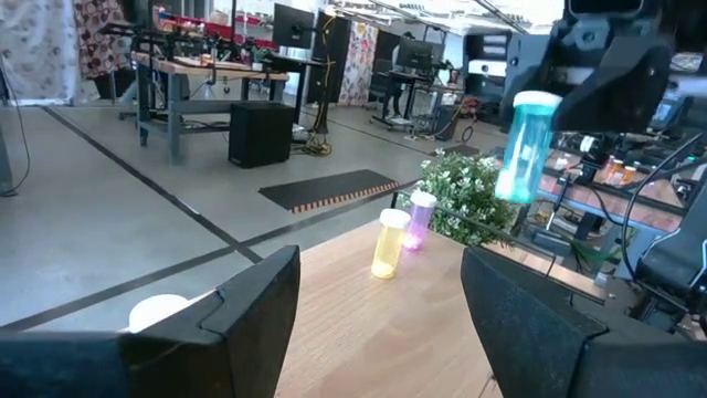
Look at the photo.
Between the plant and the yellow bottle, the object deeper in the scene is the plant.
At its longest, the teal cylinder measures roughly 6 centimeters.
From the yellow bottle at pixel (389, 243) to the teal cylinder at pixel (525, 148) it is 16 centimeters.
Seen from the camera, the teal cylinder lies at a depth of 19 centimeters.
